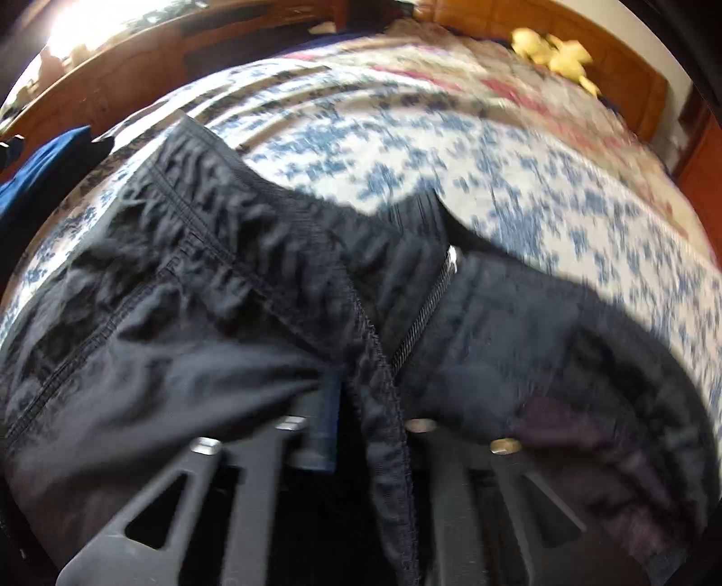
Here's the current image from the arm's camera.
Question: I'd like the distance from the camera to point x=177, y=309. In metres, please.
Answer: 0.130 m

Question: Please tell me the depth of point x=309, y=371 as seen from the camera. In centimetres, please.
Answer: 11.5 cm

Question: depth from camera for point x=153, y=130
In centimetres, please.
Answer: 29.0 cm

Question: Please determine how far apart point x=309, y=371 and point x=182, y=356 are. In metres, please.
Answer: 0.067 m

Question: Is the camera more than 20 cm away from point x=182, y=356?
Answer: no

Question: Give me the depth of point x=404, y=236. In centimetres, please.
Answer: 15.0 cm

